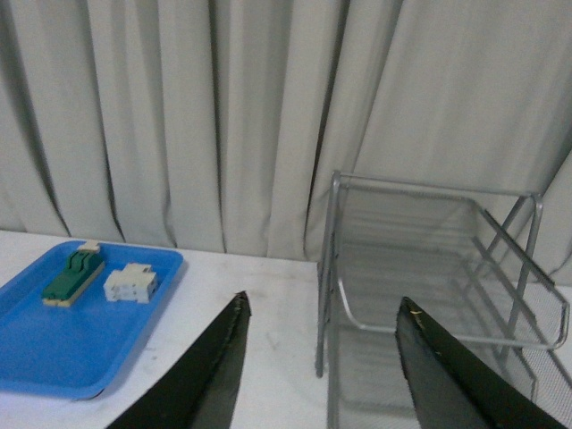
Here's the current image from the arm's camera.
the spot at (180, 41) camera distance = 0.528 metres
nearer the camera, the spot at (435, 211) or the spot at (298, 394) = The spot at (298, 394)
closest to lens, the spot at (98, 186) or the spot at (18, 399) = The spot at (18, 399)
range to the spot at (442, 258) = 0.588 metres
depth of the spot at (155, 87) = 0.576 metres
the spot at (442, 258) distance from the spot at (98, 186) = 0.638 metres
